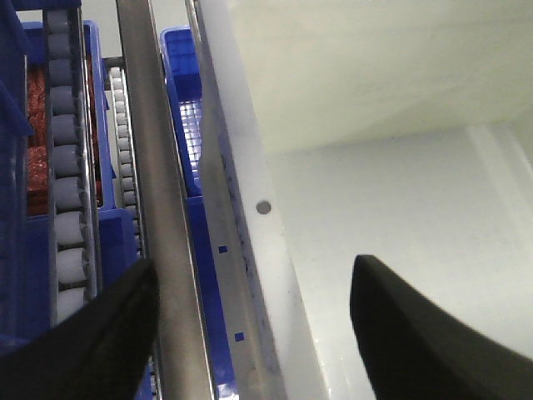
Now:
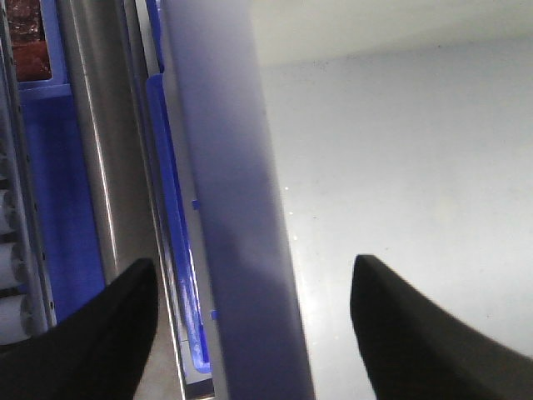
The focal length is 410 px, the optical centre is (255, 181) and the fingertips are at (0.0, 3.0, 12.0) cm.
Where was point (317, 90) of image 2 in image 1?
[305, 169]
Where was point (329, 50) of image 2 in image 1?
[309, 140]
